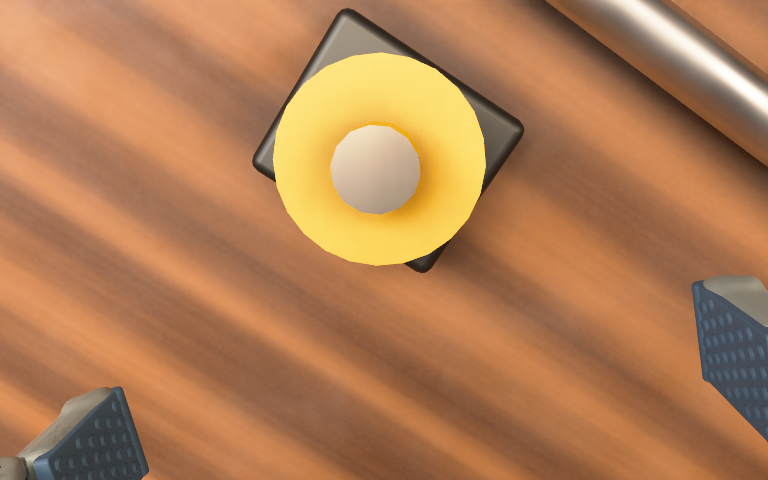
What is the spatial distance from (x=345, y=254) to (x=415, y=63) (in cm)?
5.4

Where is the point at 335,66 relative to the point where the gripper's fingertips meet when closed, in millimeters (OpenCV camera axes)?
(-17, -79, 9)

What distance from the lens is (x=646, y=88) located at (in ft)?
0.767

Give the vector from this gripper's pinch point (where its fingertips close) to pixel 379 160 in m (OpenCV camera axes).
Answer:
(-0.006, -0.054, 0.000)

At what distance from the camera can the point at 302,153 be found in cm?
18.1

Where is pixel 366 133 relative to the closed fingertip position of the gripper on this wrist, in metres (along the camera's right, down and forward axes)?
(-0.009, -0.060, -0.001)

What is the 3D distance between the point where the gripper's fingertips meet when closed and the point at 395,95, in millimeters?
72

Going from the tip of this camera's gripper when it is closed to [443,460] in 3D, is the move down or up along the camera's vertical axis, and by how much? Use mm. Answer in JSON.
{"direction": "down", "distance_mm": 52}

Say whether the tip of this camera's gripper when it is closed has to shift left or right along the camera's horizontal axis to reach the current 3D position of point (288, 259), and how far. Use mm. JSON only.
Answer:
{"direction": "left", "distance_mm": 40}

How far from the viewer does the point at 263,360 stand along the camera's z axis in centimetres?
26.4

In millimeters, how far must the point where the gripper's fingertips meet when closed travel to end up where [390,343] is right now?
94

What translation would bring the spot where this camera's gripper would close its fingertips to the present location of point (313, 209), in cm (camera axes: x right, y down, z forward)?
(-2.4, -4.2, 1.8)

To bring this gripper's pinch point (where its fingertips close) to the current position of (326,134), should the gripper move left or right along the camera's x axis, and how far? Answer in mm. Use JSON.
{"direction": "left", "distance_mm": 20}

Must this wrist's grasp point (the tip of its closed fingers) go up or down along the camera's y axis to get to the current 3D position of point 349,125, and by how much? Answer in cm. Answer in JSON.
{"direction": "up", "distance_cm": 6.4}

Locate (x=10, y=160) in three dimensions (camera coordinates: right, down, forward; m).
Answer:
(-0.136, -0.029, 0.251)

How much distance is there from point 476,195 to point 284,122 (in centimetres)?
5.4

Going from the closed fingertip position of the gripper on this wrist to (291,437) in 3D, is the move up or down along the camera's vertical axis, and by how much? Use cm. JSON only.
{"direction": "down", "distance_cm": 4.4}

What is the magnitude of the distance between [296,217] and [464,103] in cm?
5.4

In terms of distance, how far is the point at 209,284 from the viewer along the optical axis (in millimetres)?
258

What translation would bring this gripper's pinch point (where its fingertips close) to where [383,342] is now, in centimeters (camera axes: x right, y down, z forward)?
(-0.5, 0.4, 9.3)
